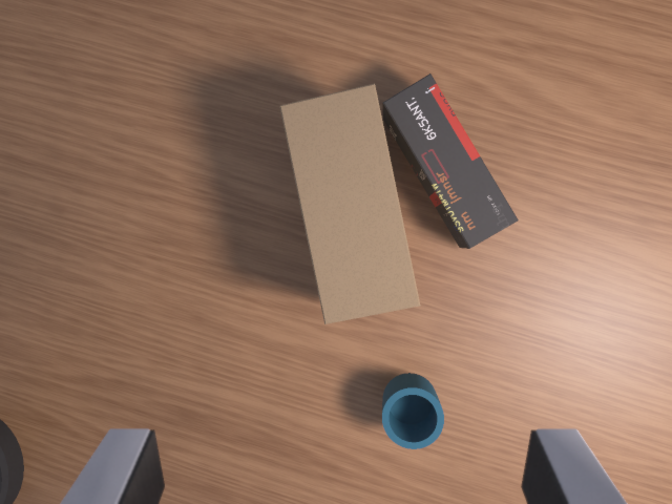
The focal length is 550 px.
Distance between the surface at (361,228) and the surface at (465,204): 78 mm
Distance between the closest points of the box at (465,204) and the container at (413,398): 92 mm
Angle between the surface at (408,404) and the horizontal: 0 deg
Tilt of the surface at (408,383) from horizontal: 90 deg
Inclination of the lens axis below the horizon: 85 deg
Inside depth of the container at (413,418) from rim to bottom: 33 mm
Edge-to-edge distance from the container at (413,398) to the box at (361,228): 55 mm
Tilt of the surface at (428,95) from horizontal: 0 deg
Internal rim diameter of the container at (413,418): 30 mm
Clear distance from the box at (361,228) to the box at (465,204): 4 mm
